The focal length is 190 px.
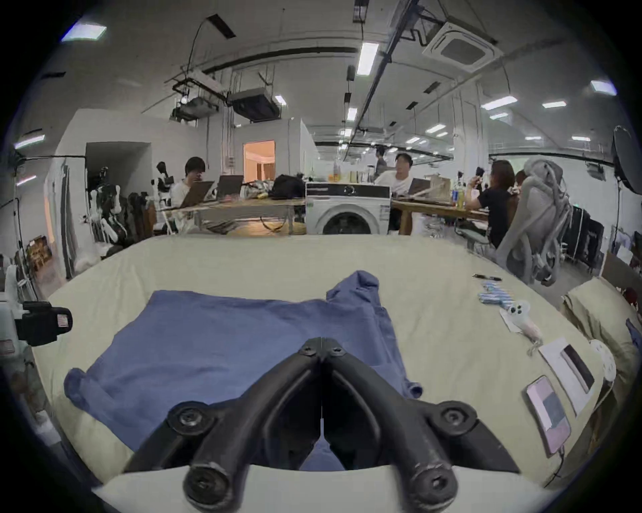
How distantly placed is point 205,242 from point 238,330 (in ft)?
2.484

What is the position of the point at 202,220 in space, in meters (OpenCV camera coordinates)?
(-0.957, -0.291, 1.325)

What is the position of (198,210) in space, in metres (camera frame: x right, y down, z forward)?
(-0.775, -0.294, 1.021)

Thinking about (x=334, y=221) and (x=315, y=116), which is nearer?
(x=334, y=221)

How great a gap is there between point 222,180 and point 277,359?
1.483 meters

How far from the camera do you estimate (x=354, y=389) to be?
66 millimetres

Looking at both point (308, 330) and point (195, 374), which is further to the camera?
point (308, 330)

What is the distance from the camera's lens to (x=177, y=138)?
3588mm

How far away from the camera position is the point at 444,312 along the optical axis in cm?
35.9

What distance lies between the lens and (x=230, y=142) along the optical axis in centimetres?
506.3

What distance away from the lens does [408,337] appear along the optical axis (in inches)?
12.06

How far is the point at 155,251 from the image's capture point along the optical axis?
0.715m

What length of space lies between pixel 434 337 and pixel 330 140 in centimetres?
830.7

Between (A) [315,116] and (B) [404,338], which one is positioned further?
(A) [315,116]

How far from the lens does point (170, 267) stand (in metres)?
0.557

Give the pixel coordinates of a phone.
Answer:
(549, 414)

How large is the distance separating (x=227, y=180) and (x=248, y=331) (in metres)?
1.441

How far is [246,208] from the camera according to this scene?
110.7 centimetres
